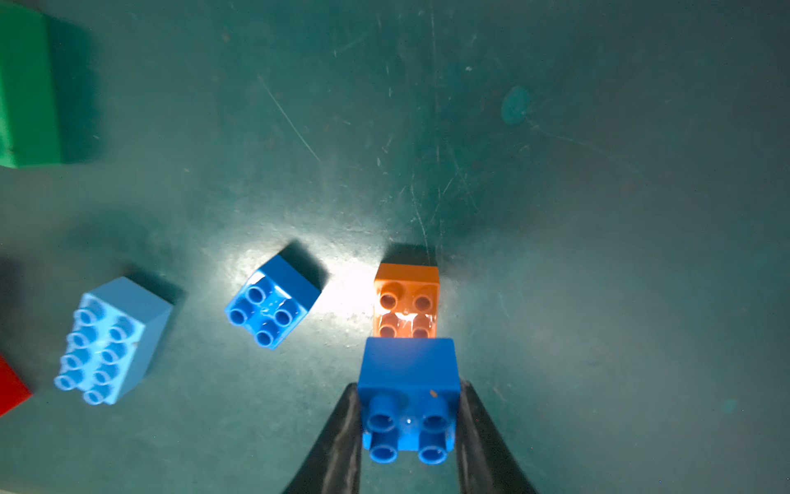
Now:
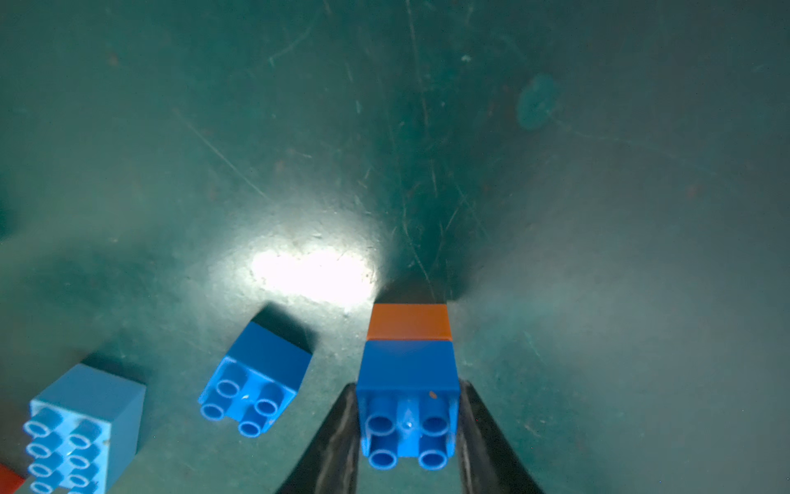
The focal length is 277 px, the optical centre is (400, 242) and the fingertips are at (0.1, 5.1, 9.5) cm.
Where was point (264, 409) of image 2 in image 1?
[281, 320]
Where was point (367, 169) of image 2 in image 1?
[389, 138]
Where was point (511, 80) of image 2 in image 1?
[498, 87]
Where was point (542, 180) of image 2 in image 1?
[516, 164]
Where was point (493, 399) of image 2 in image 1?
[468, 358]
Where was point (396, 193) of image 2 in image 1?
[408, 160]
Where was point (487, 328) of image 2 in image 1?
[468, 285]
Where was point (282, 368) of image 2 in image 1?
[298, 292]
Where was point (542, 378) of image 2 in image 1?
[510, 340]
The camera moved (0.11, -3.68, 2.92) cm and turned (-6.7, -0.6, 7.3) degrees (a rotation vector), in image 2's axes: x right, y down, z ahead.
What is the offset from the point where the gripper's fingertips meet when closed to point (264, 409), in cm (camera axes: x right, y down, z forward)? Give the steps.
In image 1: (281, 320)
Lens distortion: small
With the camera's turn undone = (281, 320) rotated by (6.7, 0.6, -7.3) degrees = (296, 300)
Shift in y = 300 - 409 = -109 px
Pixels from centre = 300 - 242 = 58 px
Depth = (focal length · move down - pixels from centre · move ahead) / shift = (277 · (-3.68) - 58 · 2.92) / (-109) = (-1019.36 - 169.36) / (-109) = -1188.72 / (-109) = 10.9 cm
Right of the camera ≈ -5.4 cm
Down from the camera ≈ 6.1 cm
Offset = (right, down, depth) - fingertips = (-5.4, 6.1, 10.9) - (0.1, 5.1, 9.5) = (-5.5, 1.0, 1.4) cm
Between the fingers? no
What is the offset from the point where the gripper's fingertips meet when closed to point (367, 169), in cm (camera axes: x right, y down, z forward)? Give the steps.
In image 1: (389, 138)
Lens distortion: small
With the camera's turn undone = (389, 138) rotated by (6.7, 0.6, -7.3) degrees = (375, 102)
Shift in y = 102 - 169 = -67 px
Pixels from centre = 102 - 242 = -140 px
Depth = (focal length · move down - pixels from centre · move ahead) / shift = (277 · (-3.68) - (-140) · 2.92) / (-67) = (-1019.36 - (-408.8)) / (-67) = -610.56 / (-67) = 9.1 cm
Right of the camera = (x - centre x) · depth / focal length = (367 - 400) · 9.1 / 277 = -1.1 cm
Down from the camera = (y - centre y) · depth / focal length = (169 - 242) · 9.1 / 277 = -2.4 cm
Offset = (right, down, depth) - fingertips = (-1.1, -2.4, 9.1) - (0.1, 5.1, 9.5) = (-1.2, -7.5, -0.4) cm
Between the fingers? no
